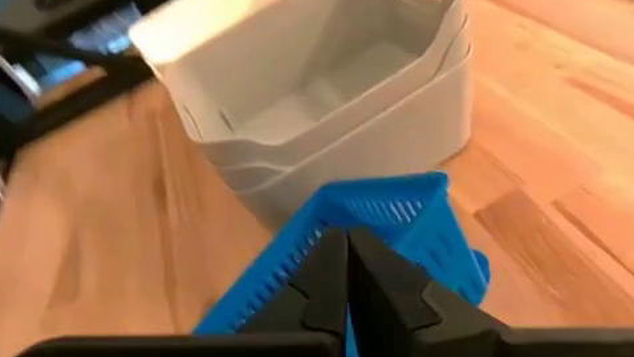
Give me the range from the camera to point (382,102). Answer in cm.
In camera coordinates, point (382,102) has a depth of 26.3 cm.

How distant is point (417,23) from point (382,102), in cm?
A string stretched from point (382,102) to point (417,23) would measure 10.9 cm.

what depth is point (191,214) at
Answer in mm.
Point (191,214) appears at a camera distance of 395 mm.

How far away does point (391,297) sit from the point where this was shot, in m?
In this image, the depth of point (391,297) is roughly 0.069 m.

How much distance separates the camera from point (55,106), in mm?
Point (55,106) lies at roughly 647 mm from the camera.

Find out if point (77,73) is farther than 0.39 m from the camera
Yes

